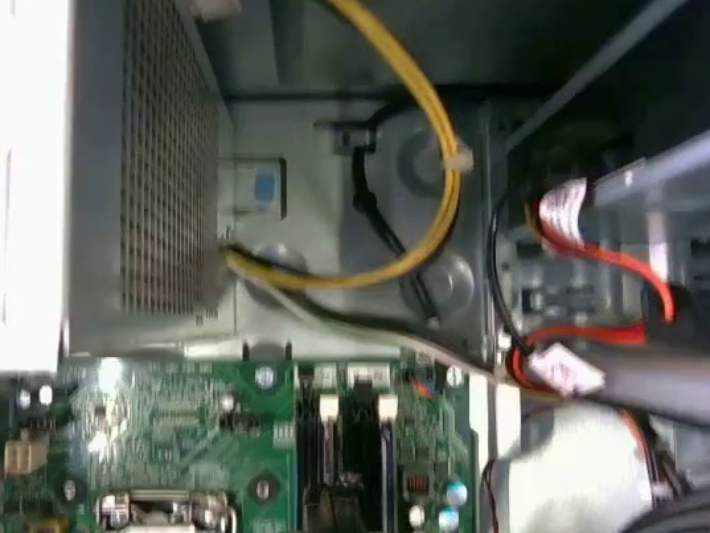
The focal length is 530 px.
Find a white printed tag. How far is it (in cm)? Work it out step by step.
Position in the image: (557, 365)
Endpoints: (537, 353), (594, 391)
Apparent size = sqrt((594 - 537)^2 + (391 - 353)^2) = 69 px
Real size ≈ 1.6 cm
Distance = focal length * real size / apparent size = 530 * 1.6 / 69 = 12.3 cm
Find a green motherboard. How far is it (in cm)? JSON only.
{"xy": [28, 492], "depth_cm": 20.2}
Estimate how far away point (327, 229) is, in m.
0.217
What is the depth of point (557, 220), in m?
0.149
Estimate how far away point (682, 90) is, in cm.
11.3
